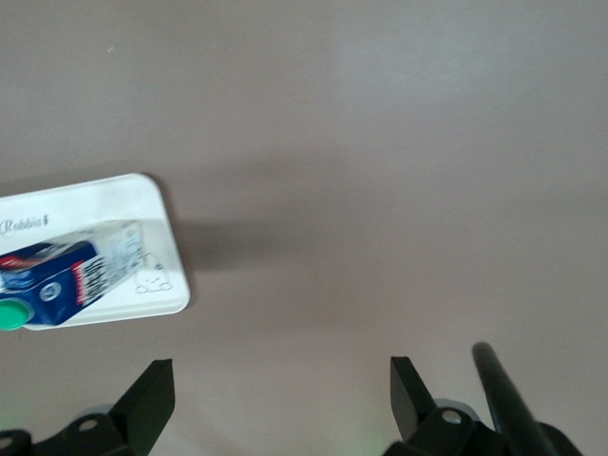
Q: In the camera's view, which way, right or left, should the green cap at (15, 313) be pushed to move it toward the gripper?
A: Right
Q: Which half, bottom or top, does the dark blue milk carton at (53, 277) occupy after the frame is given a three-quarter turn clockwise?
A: Bottom
